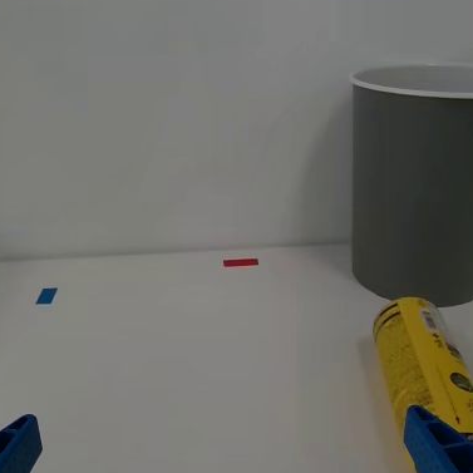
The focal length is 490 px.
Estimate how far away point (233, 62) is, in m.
0.57
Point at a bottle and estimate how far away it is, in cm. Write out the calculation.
Pixel: (437, 369)
Edge pixels: (392, 405), (466, 370)
Span in the image = √((466 − 392)² + (405 − 370)²) = 82 px
Physical span ≈ 6.1 cm
Depth = focal length × physical span / span in the image = 490 × 6.1 / 82 = 36.5 cm
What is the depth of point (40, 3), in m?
0.53
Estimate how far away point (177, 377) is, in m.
0.46
